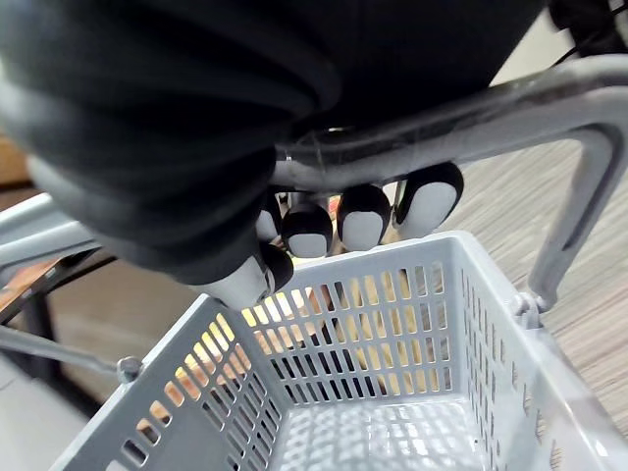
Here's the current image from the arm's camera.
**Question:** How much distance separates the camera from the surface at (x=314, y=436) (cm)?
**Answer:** Approximately 35cm.

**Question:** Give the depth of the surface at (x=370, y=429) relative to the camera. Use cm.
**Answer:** Approximately 34cm.

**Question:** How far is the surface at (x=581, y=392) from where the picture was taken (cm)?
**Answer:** Approximately 12cm.

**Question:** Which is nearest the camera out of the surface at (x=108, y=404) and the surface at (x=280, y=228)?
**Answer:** The surface at (x=280, y=228).

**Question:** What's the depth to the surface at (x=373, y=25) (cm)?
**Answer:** Approximately 5cm.

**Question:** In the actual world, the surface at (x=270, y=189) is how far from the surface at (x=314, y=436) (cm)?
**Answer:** Approximately 36cm.

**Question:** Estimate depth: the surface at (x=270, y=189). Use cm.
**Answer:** Approximately 9cm.

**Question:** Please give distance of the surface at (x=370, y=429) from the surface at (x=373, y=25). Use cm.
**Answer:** Approximately 38cm.

